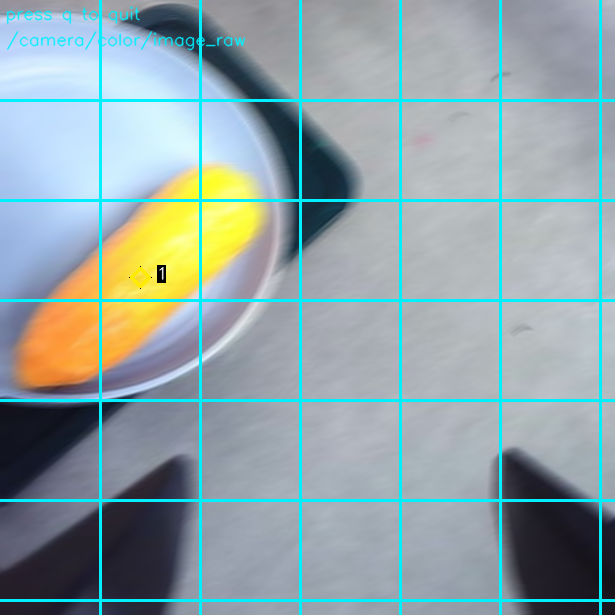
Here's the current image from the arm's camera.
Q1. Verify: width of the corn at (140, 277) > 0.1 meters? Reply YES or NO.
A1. NO

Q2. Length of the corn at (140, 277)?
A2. 0.134 meters

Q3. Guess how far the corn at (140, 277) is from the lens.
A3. 0.292 meters

